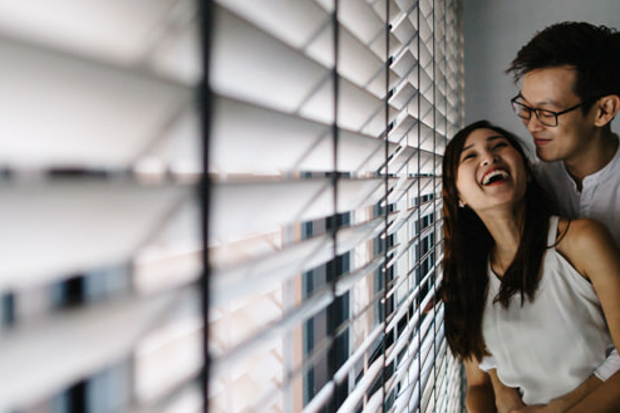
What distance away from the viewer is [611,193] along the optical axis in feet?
5.59

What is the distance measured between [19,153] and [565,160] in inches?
67.9

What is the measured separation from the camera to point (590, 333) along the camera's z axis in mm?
1425

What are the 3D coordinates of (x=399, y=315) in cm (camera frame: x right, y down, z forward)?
(16, 20, 116)

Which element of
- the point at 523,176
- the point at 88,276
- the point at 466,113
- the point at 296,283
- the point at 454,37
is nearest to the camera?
the point at 88,276

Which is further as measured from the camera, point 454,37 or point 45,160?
point 454,37

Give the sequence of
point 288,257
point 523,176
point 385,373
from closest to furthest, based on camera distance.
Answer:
1. point 288,257
2. point 385,373
3. point 523,176

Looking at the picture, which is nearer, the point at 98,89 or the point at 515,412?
the point at 98,89

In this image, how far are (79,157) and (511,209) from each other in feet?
4.40

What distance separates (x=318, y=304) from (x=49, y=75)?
36 cm

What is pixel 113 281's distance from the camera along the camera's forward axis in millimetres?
424

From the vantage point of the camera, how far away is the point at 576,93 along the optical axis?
1.63m

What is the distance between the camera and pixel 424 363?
4.85 ft

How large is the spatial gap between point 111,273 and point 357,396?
0.43 meters

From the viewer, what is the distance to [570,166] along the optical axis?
1.80 meters

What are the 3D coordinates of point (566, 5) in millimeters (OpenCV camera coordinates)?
(1210, -946, 3042)

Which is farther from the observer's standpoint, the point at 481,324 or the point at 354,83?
the point at 481,324

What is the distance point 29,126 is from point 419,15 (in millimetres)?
1207

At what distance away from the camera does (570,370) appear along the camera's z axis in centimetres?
144

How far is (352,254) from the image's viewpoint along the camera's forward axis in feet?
3.41

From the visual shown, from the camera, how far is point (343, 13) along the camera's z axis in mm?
738

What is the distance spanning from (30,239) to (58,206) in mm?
20

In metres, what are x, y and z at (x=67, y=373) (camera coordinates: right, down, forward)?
(-0.10, 0.07, 0.26)
